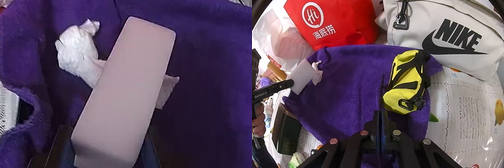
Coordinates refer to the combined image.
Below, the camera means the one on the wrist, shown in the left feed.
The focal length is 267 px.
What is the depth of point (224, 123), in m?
0.210
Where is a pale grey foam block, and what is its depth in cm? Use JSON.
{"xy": [125, 94], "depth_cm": 11.5}
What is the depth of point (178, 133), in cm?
19.6
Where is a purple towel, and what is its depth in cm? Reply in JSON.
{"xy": [220, 76], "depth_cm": 23.4}
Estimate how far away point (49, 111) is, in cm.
16.0
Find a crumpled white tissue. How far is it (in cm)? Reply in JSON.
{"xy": [77, 51], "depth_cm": 19.1}
